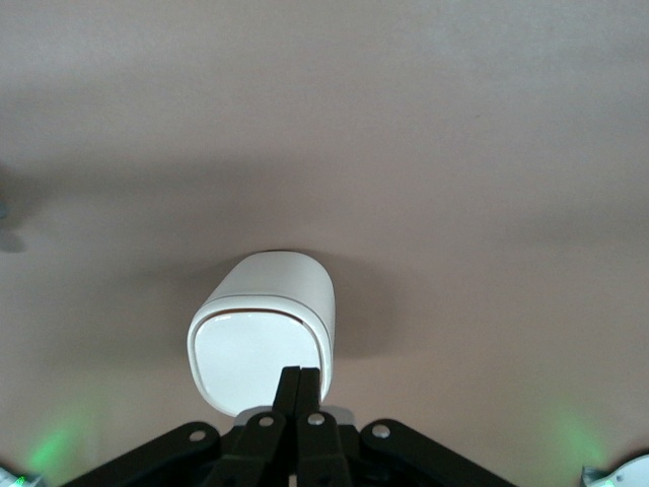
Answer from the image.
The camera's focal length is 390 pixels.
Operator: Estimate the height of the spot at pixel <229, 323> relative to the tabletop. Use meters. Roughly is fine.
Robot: 0.14 m.
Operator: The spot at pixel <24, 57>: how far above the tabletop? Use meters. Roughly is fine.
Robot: 0.00 m.
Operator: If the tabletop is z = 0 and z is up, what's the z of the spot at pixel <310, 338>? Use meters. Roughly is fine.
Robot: 0.13 m.
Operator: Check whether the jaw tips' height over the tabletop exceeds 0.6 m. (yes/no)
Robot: No.
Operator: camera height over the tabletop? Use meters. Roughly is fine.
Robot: 0.41 m.
